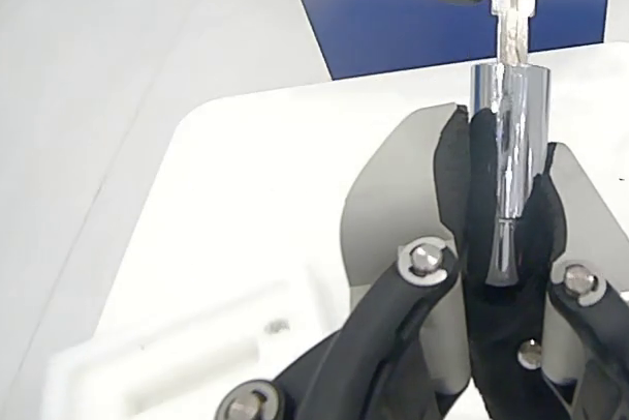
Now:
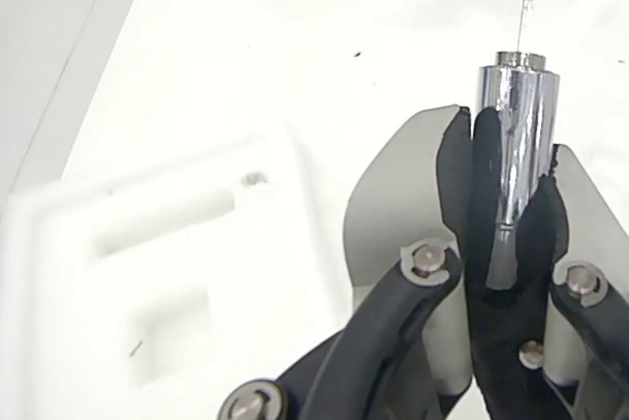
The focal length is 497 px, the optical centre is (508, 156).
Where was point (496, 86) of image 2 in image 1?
moved
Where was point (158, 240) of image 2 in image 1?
[187, 393]
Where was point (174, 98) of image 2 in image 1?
[202, 244]
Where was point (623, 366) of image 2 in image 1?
on the gripper
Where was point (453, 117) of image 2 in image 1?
on the gripper
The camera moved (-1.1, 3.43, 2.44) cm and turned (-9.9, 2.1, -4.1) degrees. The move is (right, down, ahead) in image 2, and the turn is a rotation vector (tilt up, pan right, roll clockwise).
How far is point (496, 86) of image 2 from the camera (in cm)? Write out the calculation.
Same point in image 1: it moved, so can't triangulate
Depth by eye ≈ 11.3 cm
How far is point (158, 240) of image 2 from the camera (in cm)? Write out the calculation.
Same point in image 1: (187, 393)
Lens distortion: too large to triangulate
Depth by eye ≈ 33.3 cm
